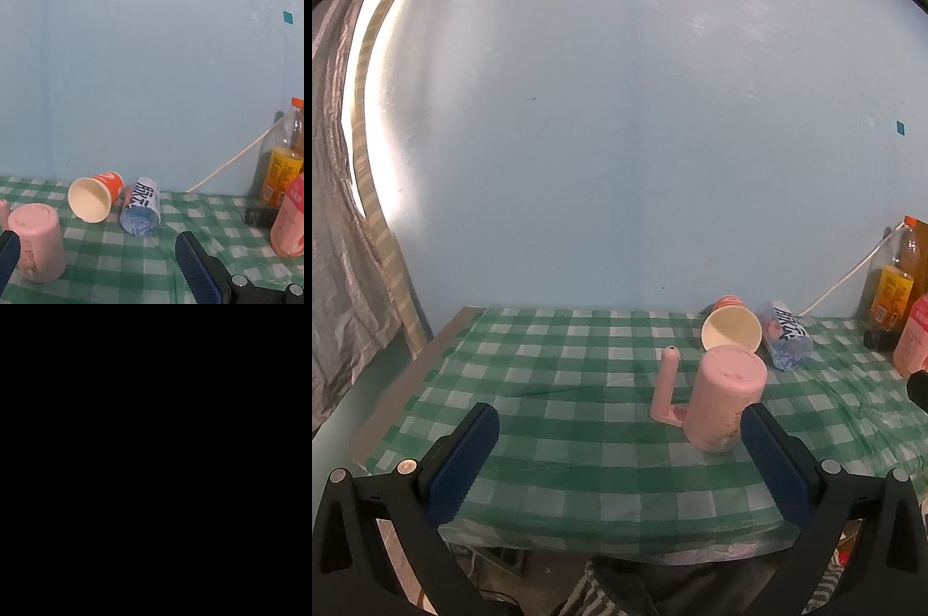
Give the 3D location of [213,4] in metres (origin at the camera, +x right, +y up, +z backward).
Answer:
(0.156, 0.324, -0.405)

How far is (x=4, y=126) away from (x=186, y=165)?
0.469m

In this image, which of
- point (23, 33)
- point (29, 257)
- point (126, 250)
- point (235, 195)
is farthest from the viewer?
point (235, 195)

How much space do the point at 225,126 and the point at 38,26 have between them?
480 millimetres

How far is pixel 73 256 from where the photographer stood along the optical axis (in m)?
0.306

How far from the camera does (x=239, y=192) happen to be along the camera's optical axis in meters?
0.553

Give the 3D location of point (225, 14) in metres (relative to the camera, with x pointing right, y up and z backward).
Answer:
(0.181, 0.304, -0.413)

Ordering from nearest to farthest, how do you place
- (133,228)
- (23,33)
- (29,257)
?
1. (29,257)
2. (133,228)
3. (23,33)

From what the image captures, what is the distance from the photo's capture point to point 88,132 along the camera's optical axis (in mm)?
494

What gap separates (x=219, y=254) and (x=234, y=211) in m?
0.163

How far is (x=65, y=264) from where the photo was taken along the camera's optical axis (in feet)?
0.912

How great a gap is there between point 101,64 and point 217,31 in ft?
0.872

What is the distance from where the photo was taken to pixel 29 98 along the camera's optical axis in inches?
18.08

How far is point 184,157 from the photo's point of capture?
0.520 m

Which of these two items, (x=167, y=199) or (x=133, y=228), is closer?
(x=133, y=228)

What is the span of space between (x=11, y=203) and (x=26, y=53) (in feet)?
1.150

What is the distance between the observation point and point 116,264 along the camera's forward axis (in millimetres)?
305

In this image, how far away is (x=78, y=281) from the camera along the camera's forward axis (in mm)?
261

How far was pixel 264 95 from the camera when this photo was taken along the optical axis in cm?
47.5

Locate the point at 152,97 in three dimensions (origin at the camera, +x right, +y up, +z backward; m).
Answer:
(0.003, 0.117, -0.474)

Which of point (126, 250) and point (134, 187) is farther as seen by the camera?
point (134, 187)

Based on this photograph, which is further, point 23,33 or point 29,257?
point 23,33

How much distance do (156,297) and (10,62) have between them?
0.565 metres
